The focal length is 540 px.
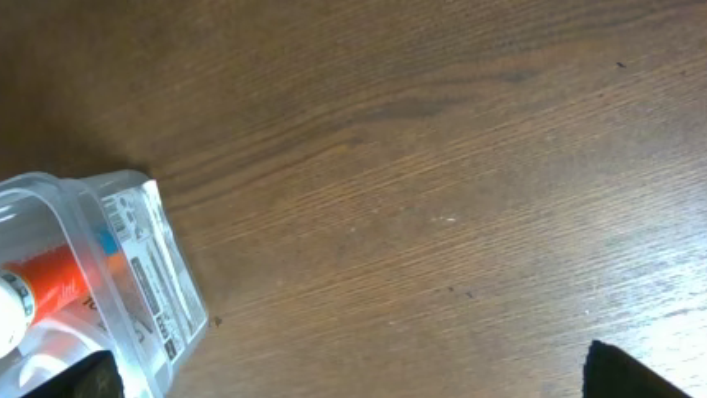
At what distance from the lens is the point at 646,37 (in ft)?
0.899

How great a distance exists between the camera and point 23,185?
0.715ft

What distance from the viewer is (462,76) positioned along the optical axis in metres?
0.287

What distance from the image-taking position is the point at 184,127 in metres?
0.309

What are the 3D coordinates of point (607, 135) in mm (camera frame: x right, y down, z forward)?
(134, -34, 286)

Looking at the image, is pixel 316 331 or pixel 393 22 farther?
pixel 316 331

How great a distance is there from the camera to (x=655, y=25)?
272 mm

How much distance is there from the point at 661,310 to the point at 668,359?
1.18 inches

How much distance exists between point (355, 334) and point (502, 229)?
10.6cm

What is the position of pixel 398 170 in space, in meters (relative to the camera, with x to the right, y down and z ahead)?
(0.025, -0.016, 0.301)

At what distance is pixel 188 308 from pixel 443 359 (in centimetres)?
15.2

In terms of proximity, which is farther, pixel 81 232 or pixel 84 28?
pixel 84 28

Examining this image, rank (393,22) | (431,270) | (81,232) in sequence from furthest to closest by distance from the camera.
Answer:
1. (431,270)
2. (393,22)
3. (81,232)

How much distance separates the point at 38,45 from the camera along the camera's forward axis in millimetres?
308

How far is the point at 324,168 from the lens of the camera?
30.5 centimetres

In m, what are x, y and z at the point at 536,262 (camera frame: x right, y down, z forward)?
(0.102, 0.035, 0.303)

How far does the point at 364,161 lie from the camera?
30.2cm

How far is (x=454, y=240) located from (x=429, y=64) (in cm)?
9.9

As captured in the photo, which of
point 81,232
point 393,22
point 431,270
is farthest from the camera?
point 431,270

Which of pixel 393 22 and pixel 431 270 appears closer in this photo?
pixel 393 22

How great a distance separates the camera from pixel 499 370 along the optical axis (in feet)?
1.046

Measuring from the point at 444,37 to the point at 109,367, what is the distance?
242mm

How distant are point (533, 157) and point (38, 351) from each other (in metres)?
0.254
